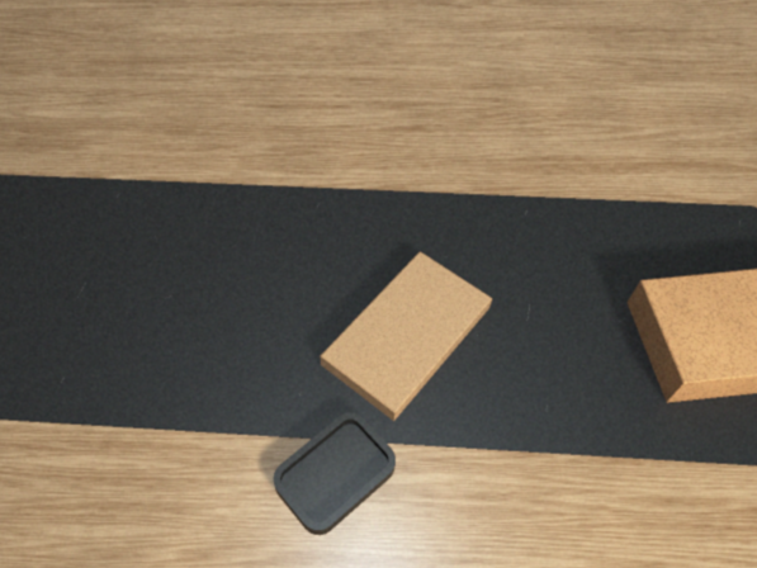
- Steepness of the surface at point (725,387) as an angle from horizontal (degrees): 90°
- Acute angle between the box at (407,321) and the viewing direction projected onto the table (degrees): 35°
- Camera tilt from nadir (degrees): 33°
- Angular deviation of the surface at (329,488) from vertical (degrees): 90°
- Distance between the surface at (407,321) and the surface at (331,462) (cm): 11 cm
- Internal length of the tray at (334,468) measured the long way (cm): 6 cm
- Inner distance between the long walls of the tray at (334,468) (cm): 4 cm
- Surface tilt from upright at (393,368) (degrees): 90°
